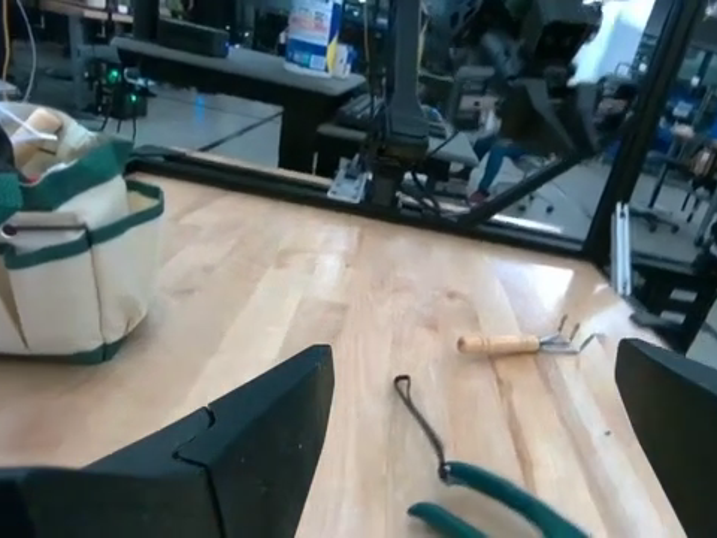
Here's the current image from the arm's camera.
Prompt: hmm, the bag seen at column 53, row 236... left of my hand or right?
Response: left

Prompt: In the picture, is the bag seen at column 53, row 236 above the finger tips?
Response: yes

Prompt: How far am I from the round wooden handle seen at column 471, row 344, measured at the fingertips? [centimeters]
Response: 34.1

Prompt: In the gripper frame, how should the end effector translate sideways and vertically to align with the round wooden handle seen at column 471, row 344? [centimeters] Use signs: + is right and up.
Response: (3.0, -15.8)

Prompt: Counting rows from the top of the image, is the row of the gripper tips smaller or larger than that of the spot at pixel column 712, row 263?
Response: larger

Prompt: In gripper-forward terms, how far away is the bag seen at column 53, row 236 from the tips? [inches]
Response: 6.2

